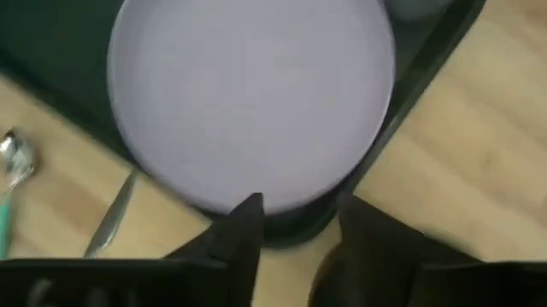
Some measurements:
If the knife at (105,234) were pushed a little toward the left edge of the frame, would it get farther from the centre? yes
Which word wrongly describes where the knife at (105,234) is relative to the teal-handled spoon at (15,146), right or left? left
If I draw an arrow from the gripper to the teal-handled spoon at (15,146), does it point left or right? left
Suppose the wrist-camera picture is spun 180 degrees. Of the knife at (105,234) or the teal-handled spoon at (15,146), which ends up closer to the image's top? the knife
